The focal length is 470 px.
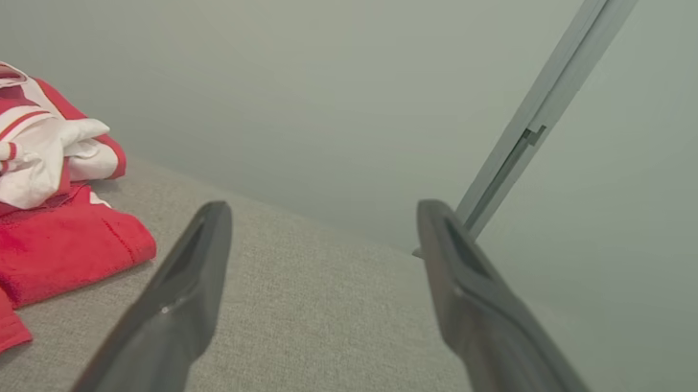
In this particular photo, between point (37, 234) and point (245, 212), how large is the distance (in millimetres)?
184

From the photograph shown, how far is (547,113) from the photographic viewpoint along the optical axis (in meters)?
0.717

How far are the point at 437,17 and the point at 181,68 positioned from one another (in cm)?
36.0

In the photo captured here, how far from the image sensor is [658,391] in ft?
1.505

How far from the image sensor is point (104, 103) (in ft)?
2.183

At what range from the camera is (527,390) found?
64mm

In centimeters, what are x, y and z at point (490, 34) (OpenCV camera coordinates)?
(19.6, -22.3, 64.9)

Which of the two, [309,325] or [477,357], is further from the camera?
[309,325]

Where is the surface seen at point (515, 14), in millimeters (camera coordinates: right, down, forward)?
(227, -248, 639)

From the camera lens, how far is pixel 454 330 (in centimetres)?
8.2

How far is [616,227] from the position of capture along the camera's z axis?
808mm

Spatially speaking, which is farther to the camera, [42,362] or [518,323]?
[42,362]

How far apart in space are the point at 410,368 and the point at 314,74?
45.1cm

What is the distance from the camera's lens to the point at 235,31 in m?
0.625

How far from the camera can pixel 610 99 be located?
0.706 metres

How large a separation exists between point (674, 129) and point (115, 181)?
0.784 metres

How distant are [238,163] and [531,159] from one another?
0.461m

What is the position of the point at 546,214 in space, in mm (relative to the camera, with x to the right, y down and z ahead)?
(329, 31, 796)

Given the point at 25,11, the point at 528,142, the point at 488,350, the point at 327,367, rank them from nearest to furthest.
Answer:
the point at 488,350 < the point at 327,367 < the point at 25,11 < the point at 528,142

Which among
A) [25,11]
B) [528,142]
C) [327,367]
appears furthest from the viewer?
[528,142]

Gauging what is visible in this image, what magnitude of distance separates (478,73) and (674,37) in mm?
285

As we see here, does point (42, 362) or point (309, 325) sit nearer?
point (42, 362)

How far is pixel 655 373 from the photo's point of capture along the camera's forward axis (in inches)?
19.34
